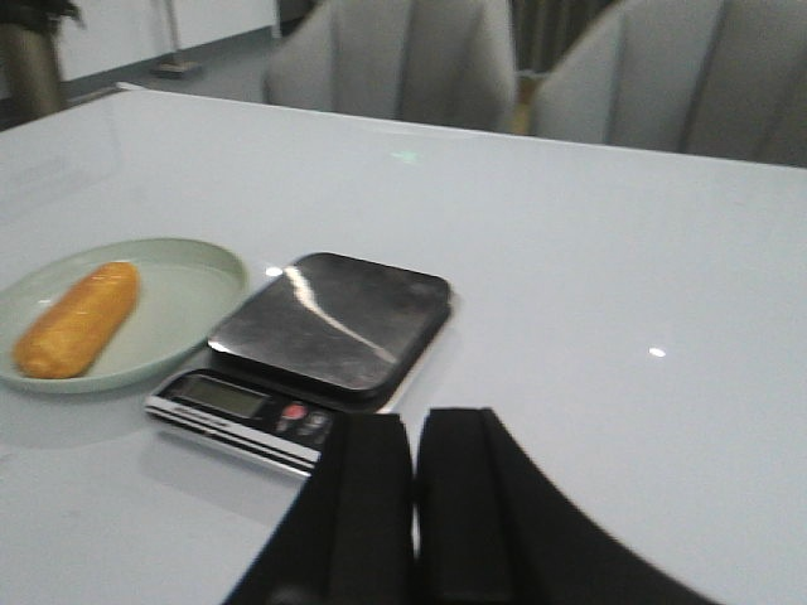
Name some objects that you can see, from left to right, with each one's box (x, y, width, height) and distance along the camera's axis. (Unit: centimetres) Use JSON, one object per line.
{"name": "light green plate", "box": [0, 238, 248, 155], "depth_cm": 53.7}
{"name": "orange bread roll", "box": [13, 262, 127, 116], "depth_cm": 42.5}
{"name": "black digital scale", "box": [145, 253, 306, 222], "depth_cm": 42.2}
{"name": "gray chair", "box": [265, 0, 252, 131], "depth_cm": 115.2}
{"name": "gray chair", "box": [531, 0, 276, 166], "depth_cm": 99.4}

